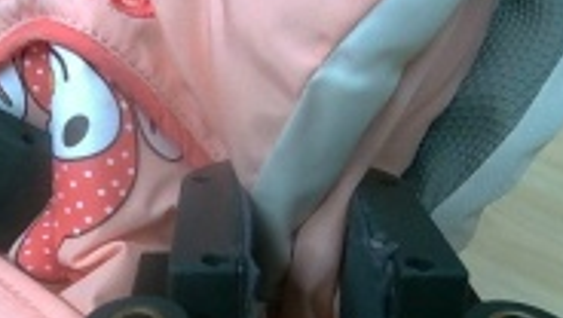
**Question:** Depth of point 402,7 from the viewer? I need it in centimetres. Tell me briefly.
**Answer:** Point 402,7 sits 8.3 cm from the camera.

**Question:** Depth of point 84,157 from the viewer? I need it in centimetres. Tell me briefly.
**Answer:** Point 84,157 sits 10.3 cm from the camera.

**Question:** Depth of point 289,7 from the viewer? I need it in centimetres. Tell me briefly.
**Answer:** Point 289,7 sits 8.9 cm from the camera.

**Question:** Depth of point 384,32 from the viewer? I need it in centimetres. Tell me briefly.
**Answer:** Point 384,32 sits 8.4 cm from the camera.

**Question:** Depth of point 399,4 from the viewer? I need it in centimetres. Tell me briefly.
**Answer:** Point 399,4 sits 8.3 cm from the camera.

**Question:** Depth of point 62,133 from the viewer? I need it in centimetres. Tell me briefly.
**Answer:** Point 62,133 sits 10.7 cm from the camera.

